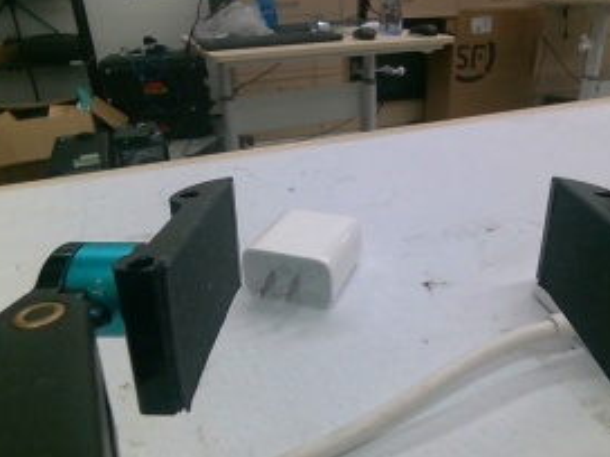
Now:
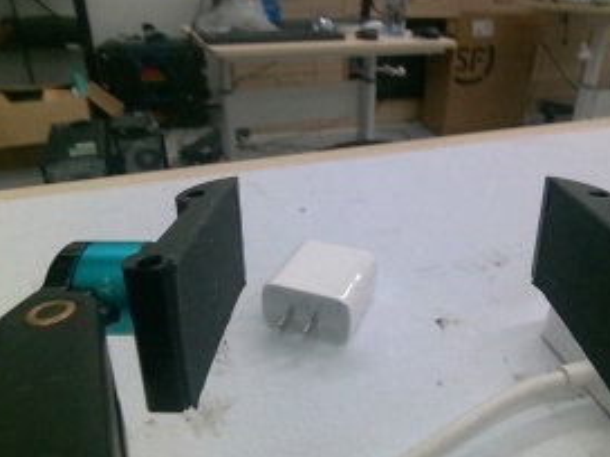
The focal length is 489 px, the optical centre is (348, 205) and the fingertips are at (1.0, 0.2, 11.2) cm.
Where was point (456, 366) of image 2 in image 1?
[443, 325]
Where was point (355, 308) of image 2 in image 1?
[338, 271]
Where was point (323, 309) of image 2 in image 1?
[305, 272]
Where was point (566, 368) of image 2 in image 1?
[554, 317]
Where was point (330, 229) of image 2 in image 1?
[318, 204]
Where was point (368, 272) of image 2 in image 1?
[352, 236]
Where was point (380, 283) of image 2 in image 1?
[366, 250]
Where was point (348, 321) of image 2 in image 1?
[330, 283]
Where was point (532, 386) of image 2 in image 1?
[519, 335]
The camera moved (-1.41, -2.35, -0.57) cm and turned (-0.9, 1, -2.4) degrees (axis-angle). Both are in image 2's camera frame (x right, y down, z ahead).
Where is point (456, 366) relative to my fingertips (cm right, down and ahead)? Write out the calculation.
Same point in image 1: (443, 325)
Lens distortion: small
Without the rotation = (443, 325) rotated by (0.9, -1, 2.4) degrees = (429, 320)
Parallax in y = 320 - 366 = -46 px
Pixels from centre = 320 - 205 = 115 px
Depth = (focal length * move down - pixels from centre * move ahead) / parallax = (489 * (-2.35) - 115 * (-0.57)) / (-46) = (-1149.15 - (-65.55)) / (-46) = -1083.6 / (-46) = 23.6 cm
Right of the camera = (x - centre x) * depth / focal length = (456 - 348) * 23.6 / 489 = 5.2 cm
Down from the camera = (y - centre y) * depth / focal length = (366 - 205) * 23.6 / 489 = 7.8 cm
From the fingertips = (right, down, depth) - fingertips = (5.2, 7.8, 23.6) - (1.0, 0.2, 11.2) = (4.2, 7.6, 12.4) cm
Is that point where the fingertips would close? no
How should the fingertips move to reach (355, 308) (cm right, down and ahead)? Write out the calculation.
Same point in image 1: (338, 271)
Lens distortion: small
Without the rotation = (338, 271) rotated by (0.9, -1, 2.4) degrees = (327, 263)
Parallax in y = 263 - 308 = -45 px
Pixels from centre = 263 - 205 = 58 px
Depth = (focal length * move down - pixels from centre * move ahead) / parallax = (489 * (-2.35) - 58 * (-0.57)) / (-45) = (-1149.15 - (-33.06)) / (-45) = -1116.09 / (-45) = 24.8 cm
Right of the camera = (x - centre x) * depth / focal length = (355 - 348) * 24.8 / 489 = 0.4 cm
Down from the camera = (y - centre y) * depth / focal length = (308 - 205) * 24.8 / 489 = 5.2 cm
From the fingertips = (right, down, depth) - fingertips = (0.4, 5.2, 24.8) - (1.0, 0.2, 11.2) = (-0.6, 5.0, 13.6) cm
Is that point where the fingertips would close? no
